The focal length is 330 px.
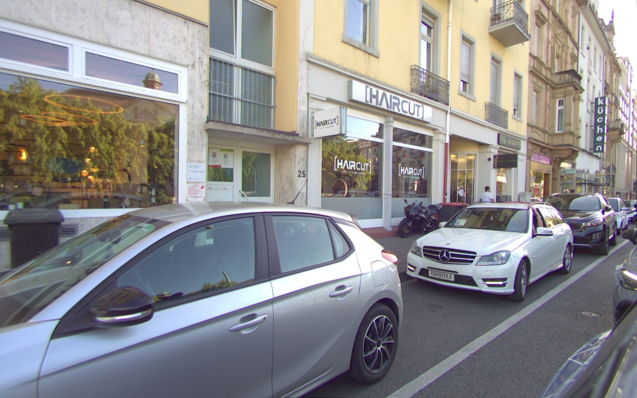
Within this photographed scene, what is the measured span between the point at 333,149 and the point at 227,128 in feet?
32.0

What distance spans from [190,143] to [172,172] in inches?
35.3

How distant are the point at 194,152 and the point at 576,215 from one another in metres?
9.74

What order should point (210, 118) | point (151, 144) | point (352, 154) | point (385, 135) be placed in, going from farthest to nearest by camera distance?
1. point (352, 154)
2. point (385, 135)
3. point (151, 144)
4. point (210, 118)

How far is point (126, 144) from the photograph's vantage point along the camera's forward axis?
395 inches

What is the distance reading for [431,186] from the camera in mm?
12254

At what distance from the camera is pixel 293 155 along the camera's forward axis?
7.80 m

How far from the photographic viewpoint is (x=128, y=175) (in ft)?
30.5

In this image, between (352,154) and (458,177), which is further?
(458,177)

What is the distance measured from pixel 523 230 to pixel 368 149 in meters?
5.59

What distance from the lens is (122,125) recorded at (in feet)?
34.5

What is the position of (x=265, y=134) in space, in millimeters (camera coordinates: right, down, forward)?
(-1015, -1229, 6886)

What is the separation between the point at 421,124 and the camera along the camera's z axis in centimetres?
1147

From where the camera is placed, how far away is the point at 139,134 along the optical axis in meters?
8.94

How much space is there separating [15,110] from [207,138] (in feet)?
34.5

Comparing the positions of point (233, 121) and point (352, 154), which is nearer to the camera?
point (233, 121)

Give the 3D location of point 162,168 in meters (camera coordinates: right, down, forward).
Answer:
(-3.43, -0.57, 7.42)

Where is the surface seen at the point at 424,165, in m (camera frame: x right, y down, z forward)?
(4.02, -1.07, 12.05)

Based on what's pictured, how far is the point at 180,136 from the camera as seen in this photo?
6010mm

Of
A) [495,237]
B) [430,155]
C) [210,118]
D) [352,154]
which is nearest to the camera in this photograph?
[495,237]

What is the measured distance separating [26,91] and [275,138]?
5.81 meters

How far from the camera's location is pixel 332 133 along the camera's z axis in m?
7.66

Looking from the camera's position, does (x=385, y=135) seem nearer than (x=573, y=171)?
Yes
